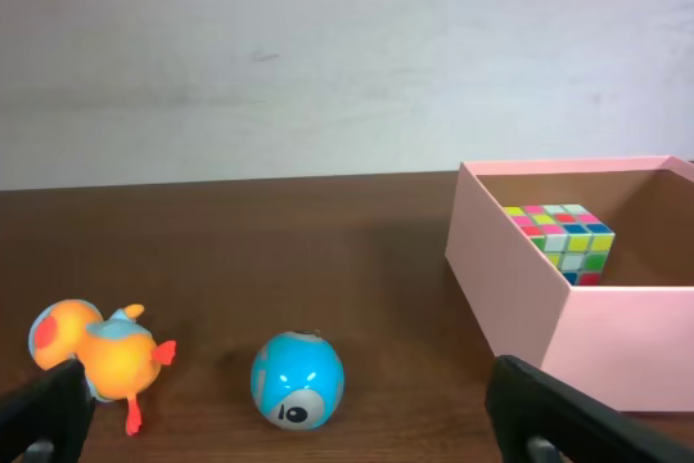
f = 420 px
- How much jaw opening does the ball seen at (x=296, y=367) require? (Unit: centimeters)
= 5.6
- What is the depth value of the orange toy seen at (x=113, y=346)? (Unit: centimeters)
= 27.3
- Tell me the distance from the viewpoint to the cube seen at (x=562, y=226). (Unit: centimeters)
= 35.6
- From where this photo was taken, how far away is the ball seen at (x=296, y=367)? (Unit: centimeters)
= 24.4
